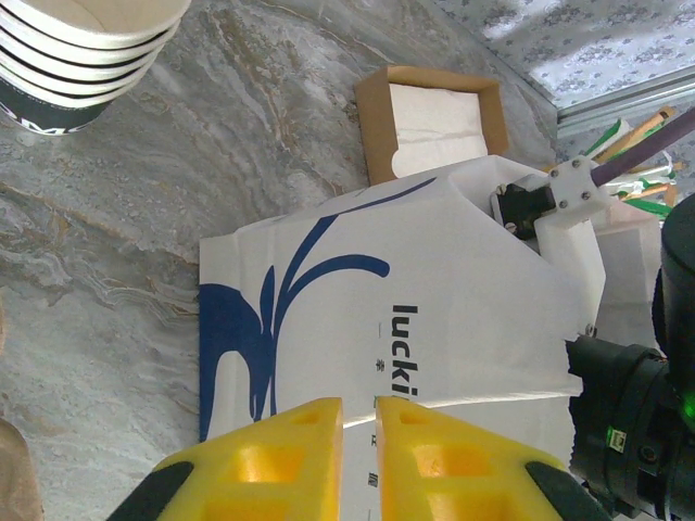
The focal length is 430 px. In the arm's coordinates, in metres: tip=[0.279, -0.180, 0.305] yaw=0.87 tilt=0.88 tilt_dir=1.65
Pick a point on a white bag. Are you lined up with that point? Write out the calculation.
White bag: at (456, 327)
Going straight down, the gripper lands at: (104, 347)
Offset right in the picture ≈ 0.080 m
Offset up in the picture ≈ 0.018 m
Picture right, in the arm's axes = (cos(yaw), sin(yaw)) = (cos(0.87), sin(0.87)) = (0.645, 0.764)
Picture up, in the arm's axes = (-sin(yaw), cos(yaw)) = (-0.764, 0.645)
Move = offset right × picture right + offset up × picture up = 0.080 × (0.645, 0.764) + 0.018 × (-0.764, 0.645) = (0.038, 0.073) m
Target = tip + move = (0.279, -0.180) + (0.038, 0.073) = (0.317, -0.107) m
Distance to move = √(0.038² + 0.073²) = 0.082 m
Lined up (within 0.02 m)? 0.082 ≥ 0.02, so no
